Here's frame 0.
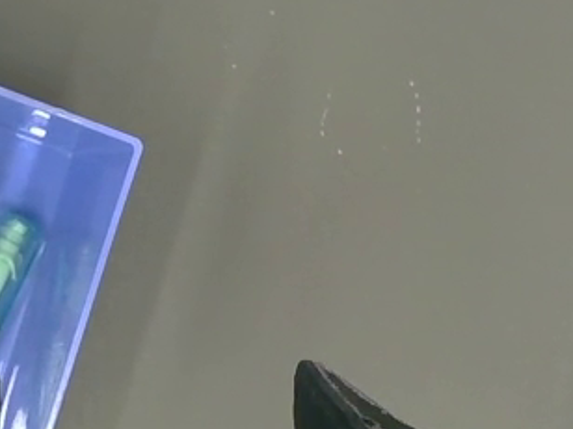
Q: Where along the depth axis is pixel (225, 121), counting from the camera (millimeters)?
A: 312 mm, roughly.
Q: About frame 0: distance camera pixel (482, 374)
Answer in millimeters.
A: Pixel (482, 374) sits about 386 mm away.
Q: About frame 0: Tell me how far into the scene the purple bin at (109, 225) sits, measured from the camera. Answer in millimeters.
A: It's roughly 218 mm from the lens.
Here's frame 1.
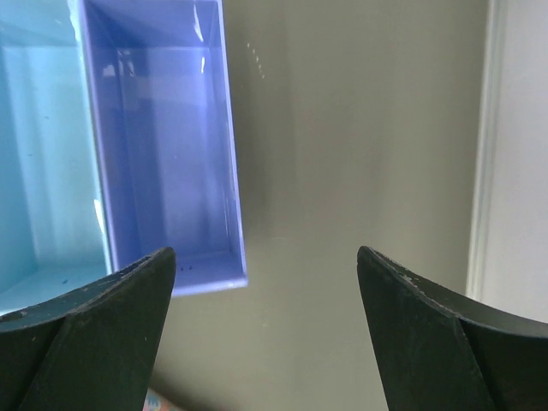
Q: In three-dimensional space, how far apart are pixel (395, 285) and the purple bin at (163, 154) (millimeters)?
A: Around 207 mm, point to point.
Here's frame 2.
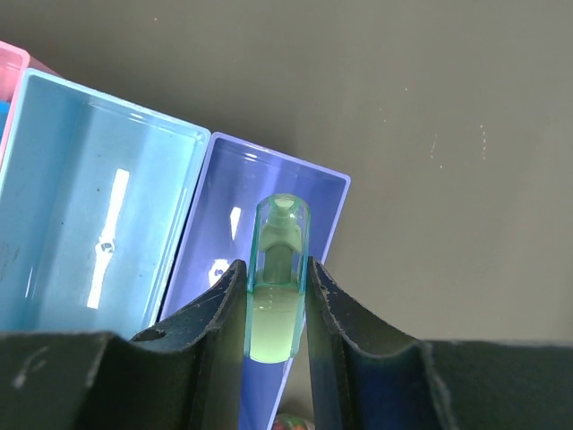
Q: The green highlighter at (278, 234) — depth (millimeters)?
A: The camera is 138 mm from the green highlighter at (278, 234).
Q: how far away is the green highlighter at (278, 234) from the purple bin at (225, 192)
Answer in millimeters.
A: About 105 mm, straight-line.
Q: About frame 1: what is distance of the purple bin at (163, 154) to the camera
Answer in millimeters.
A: Estimated at 257 mm.
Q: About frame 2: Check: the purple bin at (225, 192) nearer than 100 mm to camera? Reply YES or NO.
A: NO
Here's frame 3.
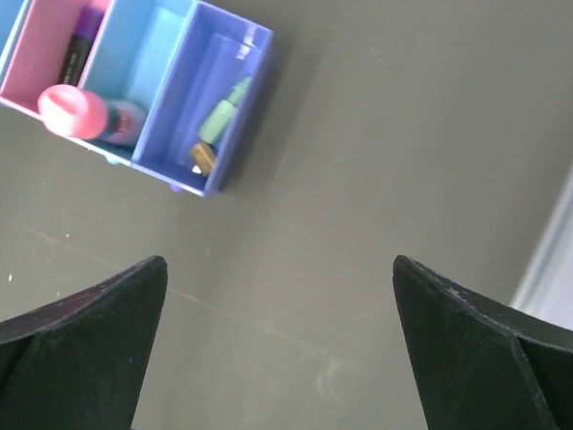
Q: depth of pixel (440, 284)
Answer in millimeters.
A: 108 mm or so.
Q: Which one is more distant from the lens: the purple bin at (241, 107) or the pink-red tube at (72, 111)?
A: The purple bin is the more distant one.
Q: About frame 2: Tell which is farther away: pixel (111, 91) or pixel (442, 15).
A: That's pixel (442, 15).
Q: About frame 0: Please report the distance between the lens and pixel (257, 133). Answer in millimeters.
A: It's about 319 mm away.
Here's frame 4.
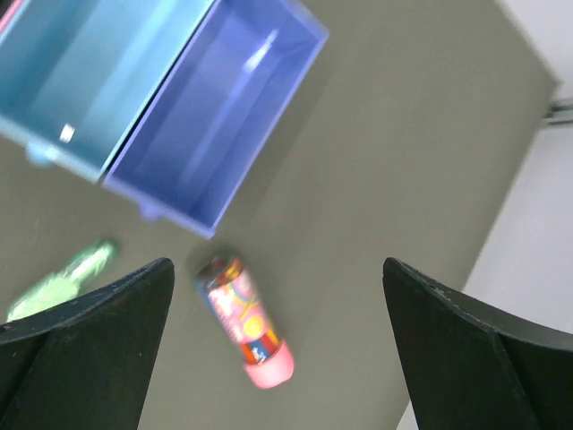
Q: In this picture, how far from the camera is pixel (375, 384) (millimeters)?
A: Depth: 419 mm.
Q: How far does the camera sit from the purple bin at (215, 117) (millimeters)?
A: About 295 mm from the camera.
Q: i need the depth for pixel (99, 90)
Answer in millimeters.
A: I'd estimate 256 mm.
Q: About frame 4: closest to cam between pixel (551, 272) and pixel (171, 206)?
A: Pixel (171, 206) sits closer.
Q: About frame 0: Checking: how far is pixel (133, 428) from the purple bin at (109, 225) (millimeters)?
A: Roughly 119 mm in a straight line.
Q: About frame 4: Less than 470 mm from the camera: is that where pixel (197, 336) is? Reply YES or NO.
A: YES
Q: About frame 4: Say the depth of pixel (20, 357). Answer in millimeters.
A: The depth is 62 mm.
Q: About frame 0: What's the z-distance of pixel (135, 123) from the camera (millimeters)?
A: The camera is 293 mm from pixel (135, 123).
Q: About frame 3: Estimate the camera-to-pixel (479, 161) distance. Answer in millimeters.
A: Around 417 mm.
